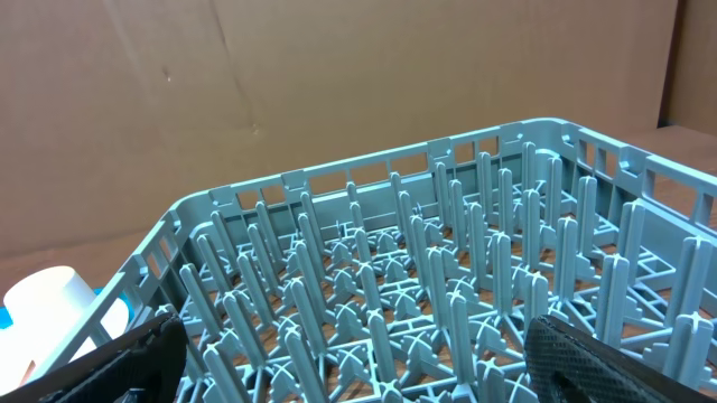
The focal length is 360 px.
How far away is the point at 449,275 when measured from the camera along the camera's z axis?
366 millimetres

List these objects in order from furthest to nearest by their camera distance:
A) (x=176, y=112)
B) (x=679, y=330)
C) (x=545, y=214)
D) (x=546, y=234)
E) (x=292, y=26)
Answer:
(x=176, y=112) → (x=292, y=26) → (x=545, y=214) → (x=546, y=234) → (x=679, y=330)

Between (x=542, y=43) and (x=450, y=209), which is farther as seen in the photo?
(x=542, y=43)

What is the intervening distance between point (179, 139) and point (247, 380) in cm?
42.5

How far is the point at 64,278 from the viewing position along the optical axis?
362 mm

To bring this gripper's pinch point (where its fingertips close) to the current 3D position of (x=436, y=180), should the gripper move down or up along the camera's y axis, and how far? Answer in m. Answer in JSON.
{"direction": "up", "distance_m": 0.059}

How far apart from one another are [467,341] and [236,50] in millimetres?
496

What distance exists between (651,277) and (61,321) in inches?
21.13

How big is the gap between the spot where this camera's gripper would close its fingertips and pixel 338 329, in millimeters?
238

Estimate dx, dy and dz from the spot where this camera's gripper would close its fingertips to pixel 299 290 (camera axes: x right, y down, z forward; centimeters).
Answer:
(-4.4, 3.8, 19.7)

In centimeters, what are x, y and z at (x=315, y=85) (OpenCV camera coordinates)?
(-6.2, -17.6, 55.9)

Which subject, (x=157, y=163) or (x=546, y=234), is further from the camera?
(x=157, y=163)

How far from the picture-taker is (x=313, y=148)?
600mm

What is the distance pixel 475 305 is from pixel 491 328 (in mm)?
47

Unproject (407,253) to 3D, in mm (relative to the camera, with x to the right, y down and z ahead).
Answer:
(59, 61, 415)

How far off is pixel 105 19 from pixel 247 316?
0.489 metres

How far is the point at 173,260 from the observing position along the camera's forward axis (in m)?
0.400

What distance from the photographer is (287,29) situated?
0.525 m

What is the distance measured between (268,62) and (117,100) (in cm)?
24.4

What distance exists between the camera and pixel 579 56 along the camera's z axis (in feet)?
1.805

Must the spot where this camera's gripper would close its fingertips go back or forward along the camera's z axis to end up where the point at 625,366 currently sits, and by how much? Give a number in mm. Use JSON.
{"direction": "back", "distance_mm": 30}

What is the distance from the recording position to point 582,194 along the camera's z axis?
355mm

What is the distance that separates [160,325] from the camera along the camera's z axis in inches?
3.31

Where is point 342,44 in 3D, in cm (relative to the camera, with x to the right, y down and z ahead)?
(-1.9, -23.0, 53.5)

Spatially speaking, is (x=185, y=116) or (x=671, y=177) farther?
(x=185, y=116)

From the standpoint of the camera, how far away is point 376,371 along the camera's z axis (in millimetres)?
276

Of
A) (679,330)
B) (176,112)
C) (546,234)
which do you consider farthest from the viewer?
(176,112)
